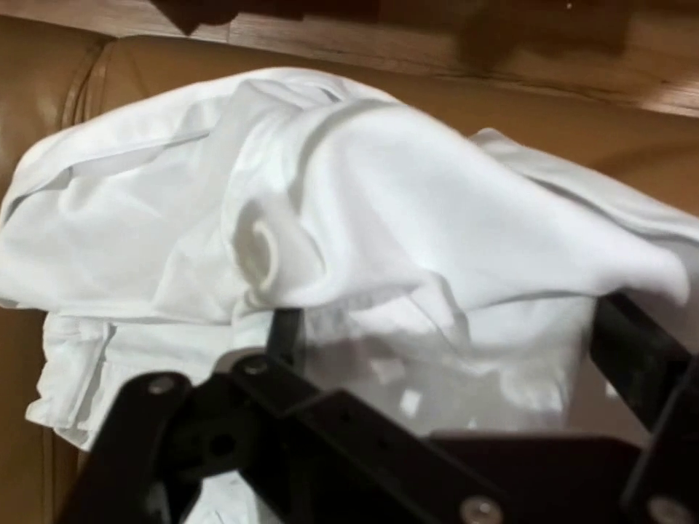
Determine the additional camera distance of the surface at <247, 40> over the surface at <46, 418>. Answer in cm. Return JSON.
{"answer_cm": 47.5}
Determine the additional camera distance of the surface at <695, 104> over the surface at <228, 67>. Answer in cm. Return JSON.
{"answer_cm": 40.3}
Determine the additional camera distance of the surface at <670, 175> over the surface at <678, 416>. Answer in cm. Return JSON.
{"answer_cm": 21.9}
What's the depth to the surface at <223, 402> (cm)? Return JSON.
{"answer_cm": 11.1}
how far the surface at <670, 175> from the surface at <228, 67>
Answer in cm. Return JSON.
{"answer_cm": 26.8}
